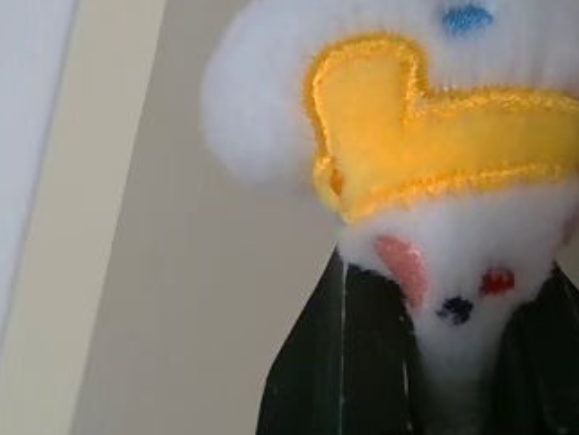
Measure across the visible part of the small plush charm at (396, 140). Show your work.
Physical span ≈ 4.2 cm
Endpoints: (218, 50), (572, 230)
Span in pixels = √((572 - 218)² + (230 - 50)²) = 397 px
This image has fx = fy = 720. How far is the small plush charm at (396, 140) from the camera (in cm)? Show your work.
Distance from the camera = focal length × physical span / span in pixels = 720 × 4.2 / 397 = 7.6 cm
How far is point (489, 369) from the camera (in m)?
0.07
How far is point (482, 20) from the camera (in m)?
0.07
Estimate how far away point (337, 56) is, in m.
0.07
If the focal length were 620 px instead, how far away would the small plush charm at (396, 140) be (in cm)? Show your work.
Distance from the camera = focal length × physical span / span in pixels = 620 × 4.2 / 397 = 6.6 cm
